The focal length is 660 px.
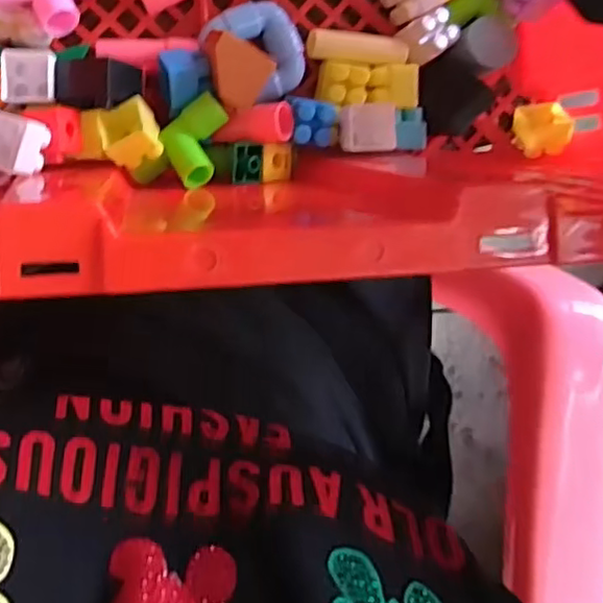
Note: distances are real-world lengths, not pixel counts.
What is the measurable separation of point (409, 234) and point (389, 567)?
0.11 meters

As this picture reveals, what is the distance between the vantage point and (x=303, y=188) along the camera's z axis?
0.35m

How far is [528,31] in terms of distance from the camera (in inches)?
15.39

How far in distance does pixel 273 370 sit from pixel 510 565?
0.574 feet

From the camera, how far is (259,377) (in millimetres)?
372

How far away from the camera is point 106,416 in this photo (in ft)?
0.80

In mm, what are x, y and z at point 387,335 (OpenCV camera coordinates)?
(53, 18, 461)

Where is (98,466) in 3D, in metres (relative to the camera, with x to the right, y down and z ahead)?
(-0.071, 0.056, 0.235)

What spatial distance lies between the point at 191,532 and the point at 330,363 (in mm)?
200

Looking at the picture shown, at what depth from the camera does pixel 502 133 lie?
0.41 metres

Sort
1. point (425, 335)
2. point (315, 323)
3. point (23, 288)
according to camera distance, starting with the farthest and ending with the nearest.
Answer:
1. point (425, 335)
2. point (315, 323)
3. point (23, 288)

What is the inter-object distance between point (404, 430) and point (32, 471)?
0.30 m

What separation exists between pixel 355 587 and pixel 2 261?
5.84 inches

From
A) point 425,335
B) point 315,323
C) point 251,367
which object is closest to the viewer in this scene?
point 251,367

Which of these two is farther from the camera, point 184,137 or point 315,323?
point 315,323

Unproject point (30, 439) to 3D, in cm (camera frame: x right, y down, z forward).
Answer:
(-9.2, 4.6, 22.4)

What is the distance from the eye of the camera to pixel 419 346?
1.624 feet

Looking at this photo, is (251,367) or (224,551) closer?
(224,551)

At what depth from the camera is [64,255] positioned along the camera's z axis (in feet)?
0.66

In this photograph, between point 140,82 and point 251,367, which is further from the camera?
point 251,367

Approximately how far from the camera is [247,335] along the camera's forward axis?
0.38m

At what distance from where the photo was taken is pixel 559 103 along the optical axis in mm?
397

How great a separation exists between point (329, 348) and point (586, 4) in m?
0.26
